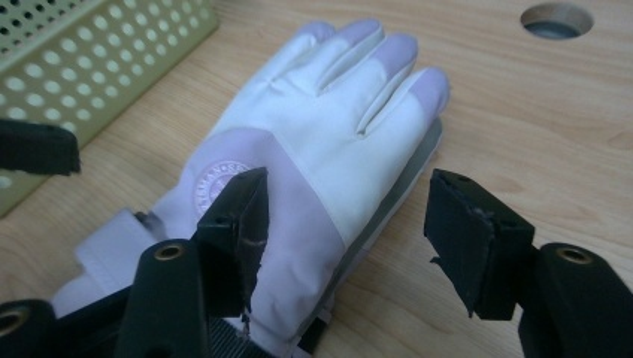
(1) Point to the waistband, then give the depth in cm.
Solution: Can't see any waistband
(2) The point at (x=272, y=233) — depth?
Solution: About 11.4 cm
